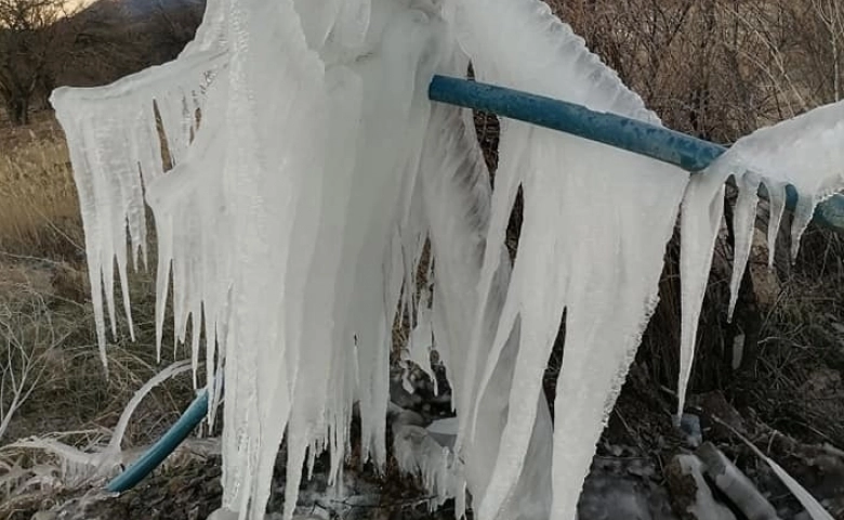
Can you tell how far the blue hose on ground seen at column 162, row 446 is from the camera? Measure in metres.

3.544 metres.

